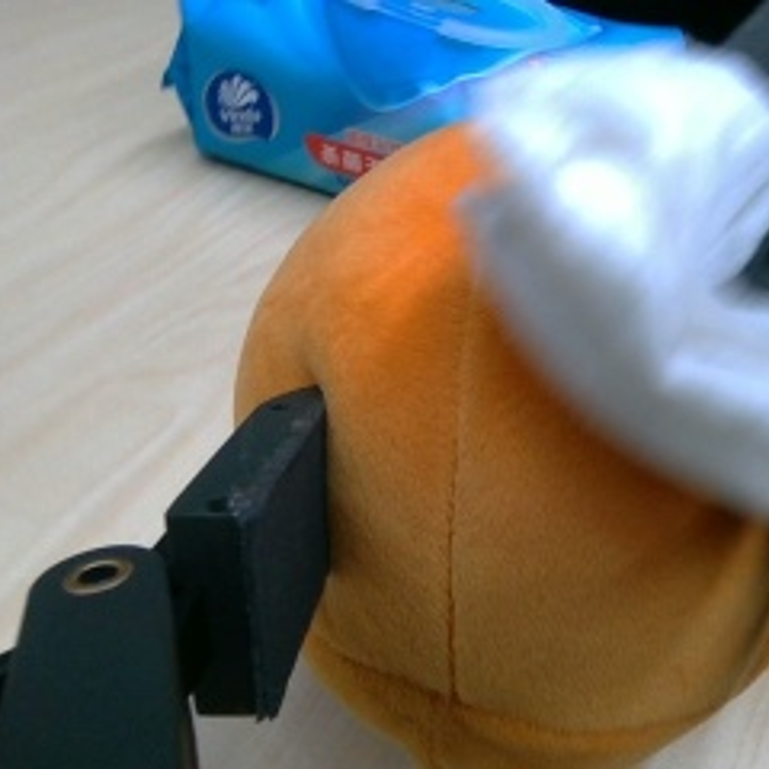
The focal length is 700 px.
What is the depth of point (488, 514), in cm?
7.6
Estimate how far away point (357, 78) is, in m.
0.255
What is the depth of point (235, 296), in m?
0.245
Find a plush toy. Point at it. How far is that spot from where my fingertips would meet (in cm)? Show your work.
Where the fingertips would meet: at (549, 431), depth ≈ 11.4 cm
Plush toy: at (559, 603), depth ≈ 7.7 cm
Ahead = object depth - fingertip depth = 7.7 - 11.4 = -3.7 cm
Right of the fingertips ≈ -0.2 cm
Down from the fingertips ≈ 1.7 cm
Total distance = √(ahead² + right² + down²) = √((-3.7)² + (-0.2)² + 1.7²) = 4.1 cm
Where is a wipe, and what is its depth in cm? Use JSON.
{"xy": [648, 139], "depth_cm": 5.9}
